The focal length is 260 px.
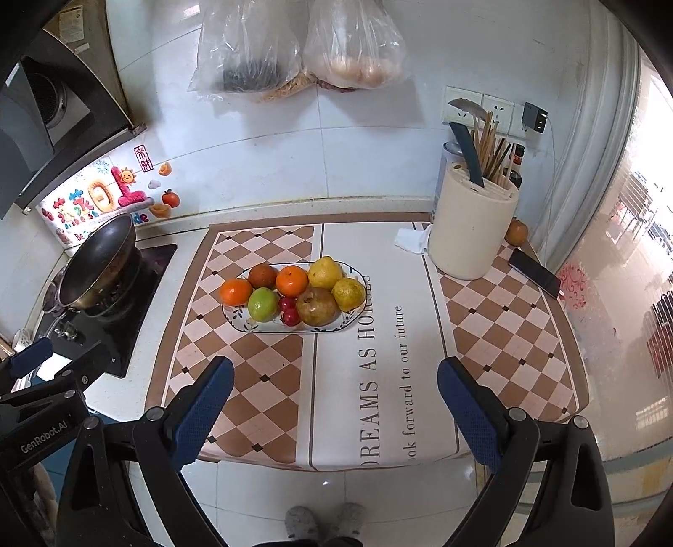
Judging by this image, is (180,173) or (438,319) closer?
(438,319)

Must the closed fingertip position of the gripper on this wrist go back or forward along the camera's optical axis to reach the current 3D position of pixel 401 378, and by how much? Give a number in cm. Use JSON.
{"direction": "forward", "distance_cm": 26.0}

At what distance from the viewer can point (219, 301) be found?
1.664 feet

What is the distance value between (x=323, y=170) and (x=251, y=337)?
1.308 ft

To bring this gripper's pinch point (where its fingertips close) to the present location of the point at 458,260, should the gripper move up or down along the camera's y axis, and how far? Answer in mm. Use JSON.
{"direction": "up", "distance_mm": 85}

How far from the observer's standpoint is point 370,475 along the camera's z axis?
2.861 ft

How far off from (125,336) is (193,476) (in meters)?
0.906

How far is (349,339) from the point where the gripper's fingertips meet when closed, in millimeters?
316

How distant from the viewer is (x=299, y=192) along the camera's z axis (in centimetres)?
61.2

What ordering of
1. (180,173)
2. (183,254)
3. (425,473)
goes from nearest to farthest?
(180,173)
(183,254)
(425,473)

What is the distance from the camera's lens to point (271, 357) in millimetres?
426

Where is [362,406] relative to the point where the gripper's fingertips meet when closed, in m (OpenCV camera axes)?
(0.041, 0.148, 0.238)

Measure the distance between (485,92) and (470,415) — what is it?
0.608m

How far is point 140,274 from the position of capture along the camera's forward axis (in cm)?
57.2

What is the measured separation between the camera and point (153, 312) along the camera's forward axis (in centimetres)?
50.0

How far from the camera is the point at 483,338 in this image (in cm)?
41.4

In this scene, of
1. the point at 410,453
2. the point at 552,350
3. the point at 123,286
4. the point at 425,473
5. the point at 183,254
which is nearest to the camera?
the point at 410,453

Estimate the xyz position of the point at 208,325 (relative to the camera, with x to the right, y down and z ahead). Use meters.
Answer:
(-0.252, 0.080, 0.471)

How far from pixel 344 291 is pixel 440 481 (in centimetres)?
101.9

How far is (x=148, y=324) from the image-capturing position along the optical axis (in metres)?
0.480

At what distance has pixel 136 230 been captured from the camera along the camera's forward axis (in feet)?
2.148

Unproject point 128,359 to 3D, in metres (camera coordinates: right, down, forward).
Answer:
(-0.454, 0.162, 0.419)

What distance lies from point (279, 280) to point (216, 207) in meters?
0.346

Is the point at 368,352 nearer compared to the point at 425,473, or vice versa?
the point at 368,352

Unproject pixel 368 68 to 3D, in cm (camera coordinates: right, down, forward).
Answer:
(5.2, -33.6, 29.6)

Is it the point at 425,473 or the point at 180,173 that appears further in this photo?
the point at 425,473

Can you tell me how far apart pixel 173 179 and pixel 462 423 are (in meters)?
0.742
